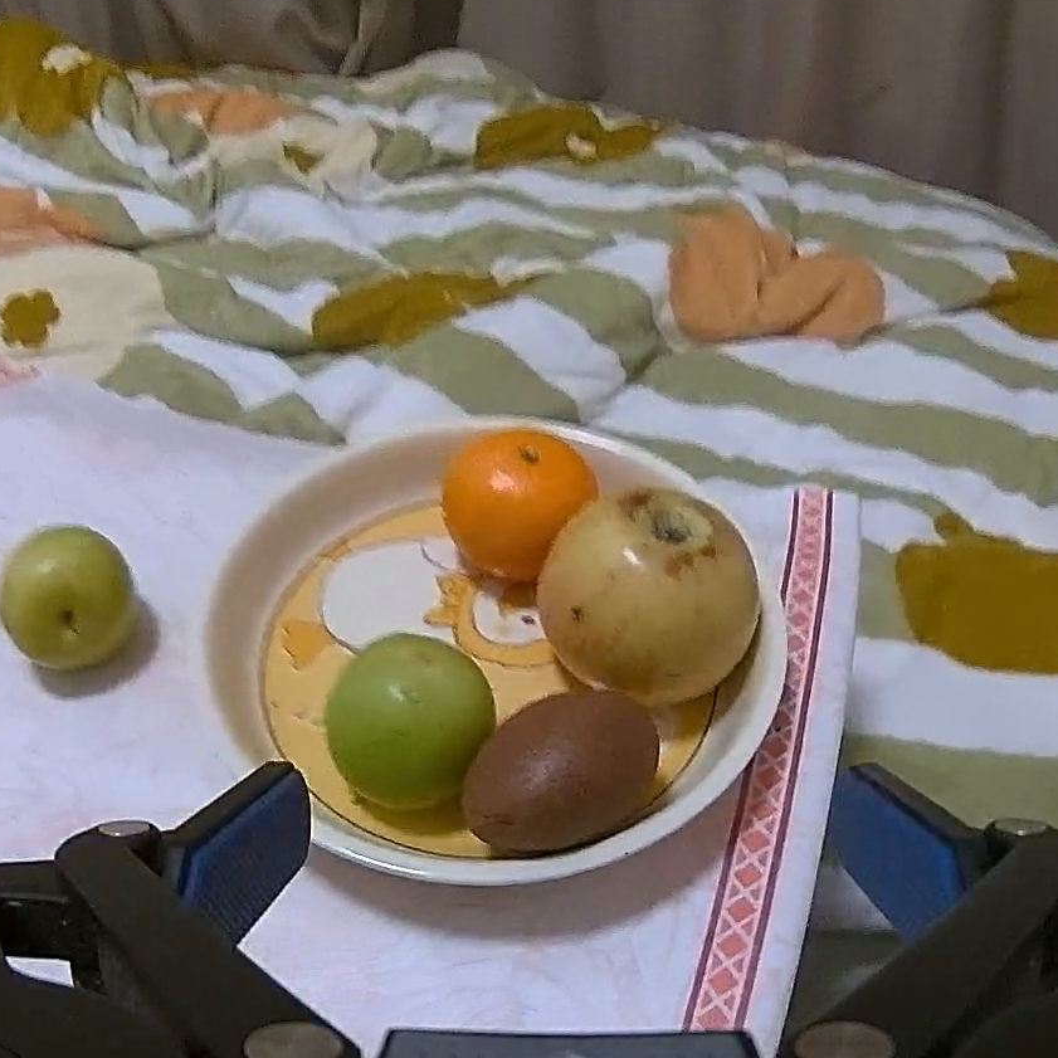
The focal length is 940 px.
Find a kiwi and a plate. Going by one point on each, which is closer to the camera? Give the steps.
Kiwi: at (559, 771), depth ≈ 24.9 cm
Plate: at (249, 584), depth ≈ 33.1 cm
Compare the depths: 24.9 < 33.1
Closer to the camera: kiwi
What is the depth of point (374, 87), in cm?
121.2
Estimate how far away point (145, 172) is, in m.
0.985
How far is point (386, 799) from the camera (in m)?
0.271
